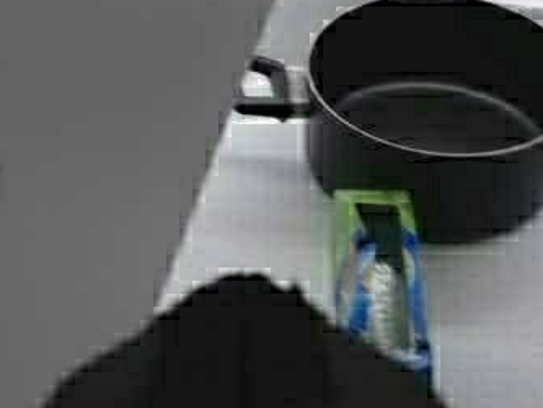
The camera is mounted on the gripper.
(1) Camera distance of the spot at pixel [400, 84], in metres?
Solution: roughly 0.965m
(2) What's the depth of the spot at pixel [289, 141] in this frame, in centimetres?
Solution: roughly 93.2cm
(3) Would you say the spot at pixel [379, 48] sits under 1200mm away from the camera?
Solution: yes
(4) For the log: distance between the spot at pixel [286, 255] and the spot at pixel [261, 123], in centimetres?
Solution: roughly 16.4cm
